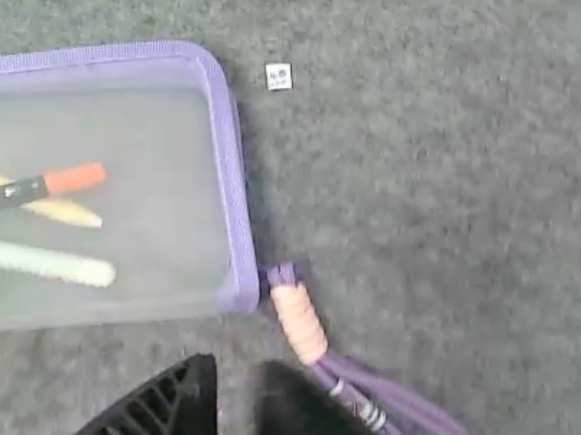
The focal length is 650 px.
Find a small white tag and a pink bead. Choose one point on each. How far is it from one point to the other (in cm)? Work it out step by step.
Small white tag: at (278, 77), depth ≈ 33.0 cm
Pink bead: at (299, 322), depth ≈ 29.4 cm
Gap across the image ≈ 12.2 cm
Depth gap = 33.0 - 29.4 = 3.6 cm
Total distance = √(gap across the image² + depth gap²) = √(12.2² + 3.6²) = 12.7 cm
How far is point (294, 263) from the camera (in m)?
0.310
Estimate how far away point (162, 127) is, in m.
0.317
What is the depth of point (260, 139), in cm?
32.2
